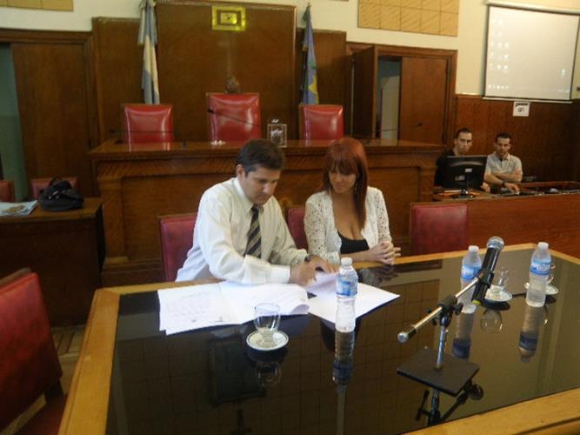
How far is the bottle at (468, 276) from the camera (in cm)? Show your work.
Edges: (473, 245), (465, 313)
Actual span ≈ 22.3 cm
Span in the image = √((473 - 465)² + (313 - 245)²) = 68 px
Focal length ≈ 440 px
Depth = focal length · actual span / span in the image = 440 · 22.3 / 68 = 144.3 cm
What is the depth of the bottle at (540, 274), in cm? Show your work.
Edges: (544, 242), (533, 307)
Actual span ≈ 22.2 cm
Span in the image = √((544 - 533)² + (307 - 242)²) = 66 px
Depth = focal length · actual span / span in the image = 440 · 22.2 / 66 = 148.0 cm
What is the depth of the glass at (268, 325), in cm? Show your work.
Edges: (268, 303), (265, 346)
Actual span ≈ 12.2 cm
Span in the image = √((268 - 265)² + (346 - 303)²) = 43 px
Depth = focal length · actual span / span in the image = 440 · 12.2 / 43 = 124.8 cm
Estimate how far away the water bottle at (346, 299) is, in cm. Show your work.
Edges: (347, 256), (346, 333)
Actual span ≈ 21.9 cm
Span in the image = √((347 - 346)² + (333 - 256)²) = 77 px
Depth = focal length · actual span / span in the image = 440 · 21.9 / 77 = 125.1 cm
